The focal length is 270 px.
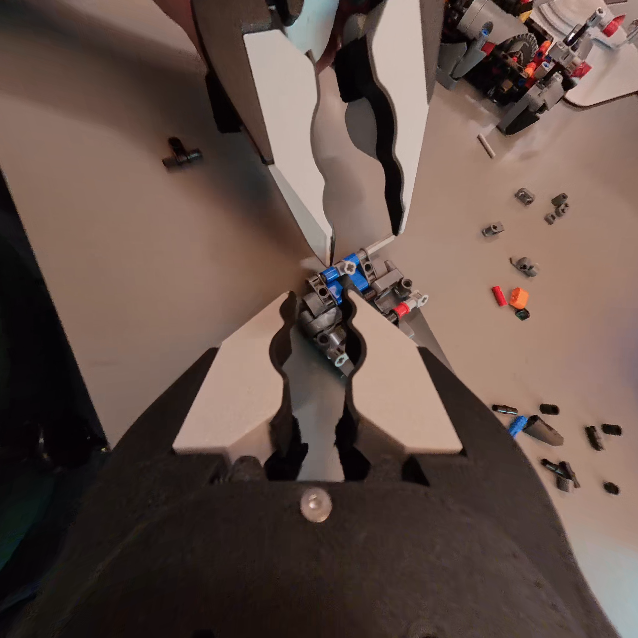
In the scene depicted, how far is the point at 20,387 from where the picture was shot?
5.14 inches

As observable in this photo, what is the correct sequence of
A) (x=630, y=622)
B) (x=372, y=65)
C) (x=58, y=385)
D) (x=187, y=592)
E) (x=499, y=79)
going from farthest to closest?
1. (x=499, y=79)
2. (x=630, y=622)
3. (x=58, y=385)
4. (x=372, y=65)
5. (x=187, y=592)

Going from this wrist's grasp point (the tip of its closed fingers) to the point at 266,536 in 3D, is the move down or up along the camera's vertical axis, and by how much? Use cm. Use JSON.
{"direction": "down", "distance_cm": 5.2}

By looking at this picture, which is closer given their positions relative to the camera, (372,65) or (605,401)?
(372,65)

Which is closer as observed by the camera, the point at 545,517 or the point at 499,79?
the point at 545,517

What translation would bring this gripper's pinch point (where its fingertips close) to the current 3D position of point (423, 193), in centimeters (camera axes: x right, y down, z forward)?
(8.1, -8.3, 5.7)

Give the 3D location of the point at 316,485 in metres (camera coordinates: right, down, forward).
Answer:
(0.000, 0.033, 0.053)

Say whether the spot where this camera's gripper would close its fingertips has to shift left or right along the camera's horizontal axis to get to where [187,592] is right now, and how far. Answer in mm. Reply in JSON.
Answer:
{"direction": "left", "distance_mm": 20}

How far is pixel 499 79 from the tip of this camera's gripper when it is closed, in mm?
259

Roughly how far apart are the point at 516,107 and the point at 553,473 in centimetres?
28.5

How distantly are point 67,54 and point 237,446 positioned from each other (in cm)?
26.6

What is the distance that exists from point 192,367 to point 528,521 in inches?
3.53

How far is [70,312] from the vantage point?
14.0cm

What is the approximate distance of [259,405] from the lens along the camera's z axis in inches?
2.86

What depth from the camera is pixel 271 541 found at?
4.5cm

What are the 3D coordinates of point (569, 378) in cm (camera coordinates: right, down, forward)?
(18.7, 4.5, 20.0)

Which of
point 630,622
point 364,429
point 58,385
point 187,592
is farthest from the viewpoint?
point 630,622

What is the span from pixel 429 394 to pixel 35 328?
0.201 metres

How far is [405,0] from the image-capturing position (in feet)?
0.351

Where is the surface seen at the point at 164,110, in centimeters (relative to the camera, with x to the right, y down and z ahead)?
(-10.2, -13.7, 17.7)

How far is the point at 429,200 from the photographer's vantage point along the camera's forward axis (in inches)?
8.22

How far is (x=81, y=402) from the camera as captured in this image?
15.1 centimetres

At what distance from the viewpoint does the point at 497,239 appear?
21.5cm

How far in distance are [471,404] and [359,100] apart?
161mm

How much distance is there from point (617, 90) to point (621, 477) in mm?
391

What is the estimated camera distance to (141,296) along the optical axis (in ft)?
0.490
